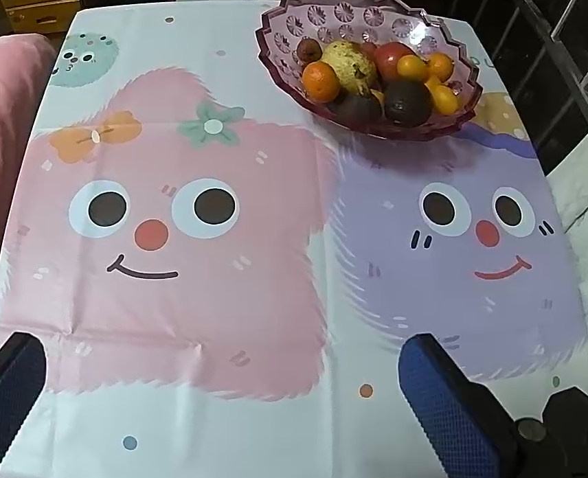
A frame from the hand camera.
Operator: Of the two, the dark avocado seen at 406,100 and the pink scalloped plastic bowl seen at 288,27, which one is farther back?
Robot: pink scalloped plastic bowl
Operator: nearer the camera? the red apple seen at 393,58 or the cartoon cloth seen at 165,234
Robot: cartoon cloth
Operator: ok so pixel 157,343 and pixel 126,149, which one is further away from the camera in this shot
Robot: pixel 126,149
